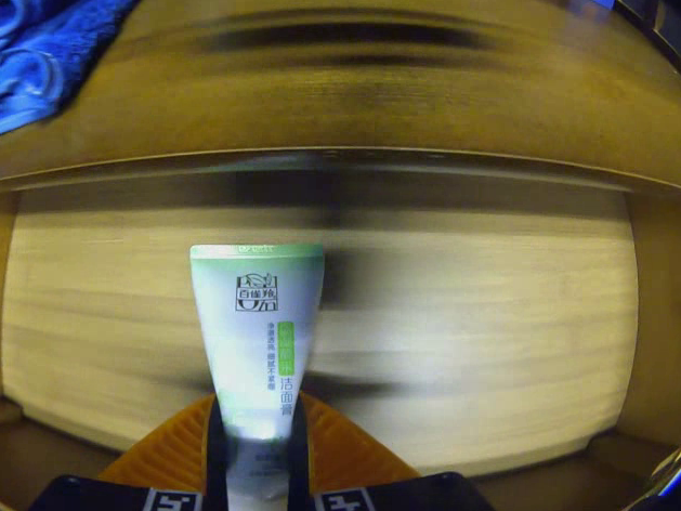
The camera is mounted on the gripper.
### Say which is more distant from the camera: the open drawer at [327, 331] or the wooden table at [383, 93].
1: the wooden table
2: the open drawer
2

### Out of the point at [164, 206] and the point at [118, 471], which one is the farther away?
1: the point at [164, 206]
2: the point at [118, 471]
1

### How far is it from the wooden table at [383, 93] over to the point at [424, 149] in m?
0.022 m

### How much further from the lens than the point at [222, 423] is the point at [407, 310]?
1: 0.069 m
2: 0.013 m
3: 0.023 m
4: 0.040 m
1

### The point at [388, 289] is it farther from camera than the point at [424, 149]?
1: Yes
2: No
1

